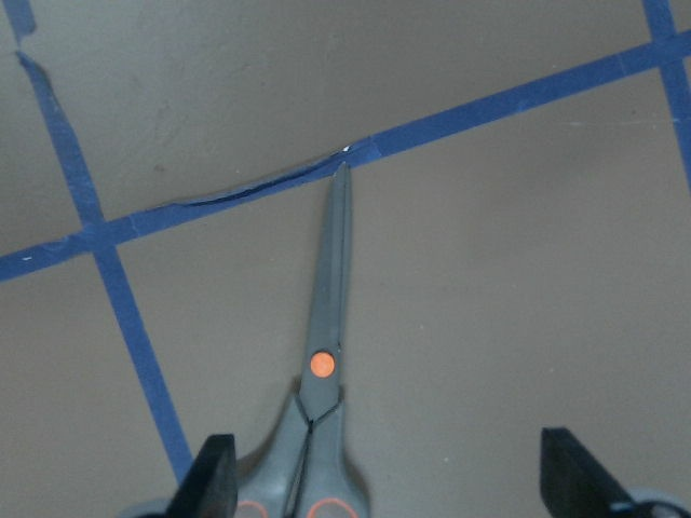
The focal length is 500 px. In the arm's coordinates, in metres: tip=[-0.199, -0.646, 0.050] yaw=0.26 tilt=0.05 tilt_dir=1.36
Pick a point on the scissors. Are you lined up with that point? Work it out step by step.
Scissors: at (300, 480)
Spot straight below the gripper: (374, 390)
Gap right in the picture ~ -0.032 m
Gap up in the picture ~ -0.036 m
Picture right, in the arm's axes = (cos(yaw), sin(yaw)) = (cos(0.26), sin(0.26)) = (0.966, 0.257)
Picture up, in the arm's axes = (-sin(yaw), cos(yaw)) = (-0.257, 0.966)
Move = gap right * picture right + gap up * picture up = -0.032 * (0.966, 0.257) + (-0.036) * (-0.257, 0.966) = (-0.022, -0.043) m
Target = tip + move = (-0.199, -0.646) + (-0.022, -0.043) = (-0.221, -0.689) m
Distance to move = sqrt((-0.022)**2 + (-0.043)**2) = 0.048 m
Lined up (within 0.02 m)? 0.048 >= 0.02, so no
